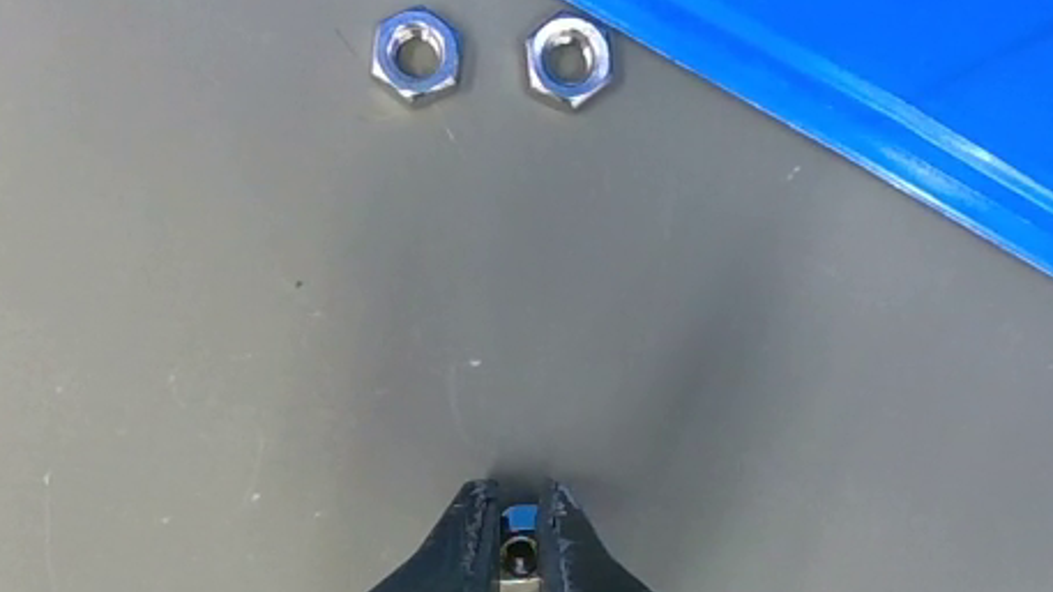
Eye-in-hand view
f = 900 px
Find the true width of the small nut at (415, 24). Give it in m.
About 0.014 m.
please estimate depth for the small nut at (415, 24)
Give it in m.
About 0.141 m.
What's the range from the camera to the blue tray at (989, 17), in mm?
About 143 mm.
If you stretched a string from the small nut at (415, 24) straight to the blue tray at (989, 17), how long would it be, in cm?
About 9.2 cm.
